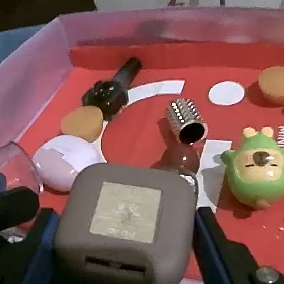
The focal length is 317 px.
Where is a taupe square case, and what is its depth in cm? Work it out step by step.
Location: (126, 225)
Opposite edges: (60, 218), (191, 235)
Span in pixels = √((191 − 60)² + (235 − 218)²) = 132 px
Physical span ≈ 4.6 cm
Distance from the camera = focal length × physical span ÷ span in pixels = 317 × 4.6 ÷ 132 = 11.0 cm
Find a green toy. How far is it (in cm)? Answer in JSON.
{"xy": [257, 171], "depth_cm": 16.7}
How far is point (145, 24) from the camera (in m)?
0.299
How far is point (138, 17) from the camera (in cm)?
29.7
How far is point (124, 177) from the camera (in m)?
0.119
